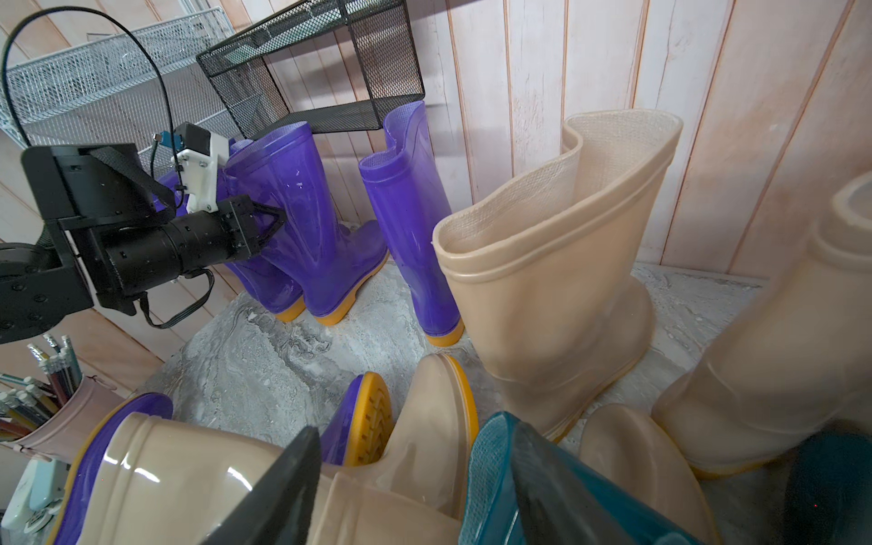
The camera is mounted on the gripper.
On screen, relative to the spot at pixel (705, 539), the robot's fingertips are higher.
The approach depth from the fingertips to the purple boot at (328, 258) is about 39.2 centimeters.
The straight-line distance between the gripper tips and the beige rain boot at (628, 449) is 24.3 centimeters.
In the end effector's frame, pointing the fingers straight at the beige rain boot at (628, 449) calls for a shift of 16.9 centimeters right and 14.4 centimeters down.
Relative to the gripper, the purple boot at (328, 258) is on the left.
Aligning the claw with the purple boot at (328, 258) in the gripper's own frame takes 15.2 centimeters left and 12.1 centimeters down.
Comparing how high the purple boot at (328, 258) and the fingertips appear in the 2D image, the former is higher.
